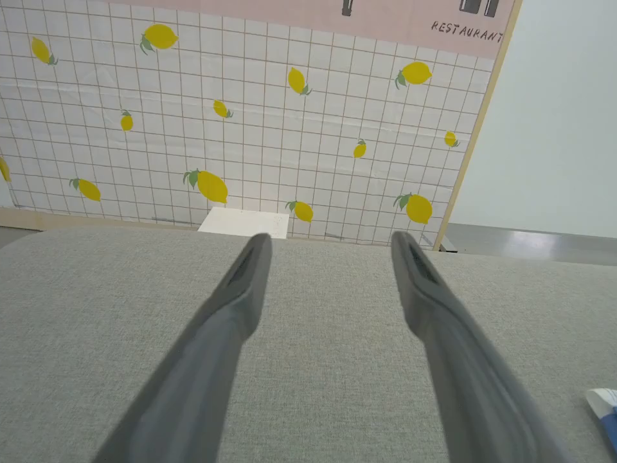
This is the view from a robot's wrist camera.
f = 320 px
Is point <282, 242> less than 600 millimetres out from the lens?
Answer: yes
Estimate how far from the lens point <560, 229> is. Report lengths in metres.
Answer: 1.141
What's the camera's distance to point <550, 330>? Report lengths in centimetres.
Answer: 28.8
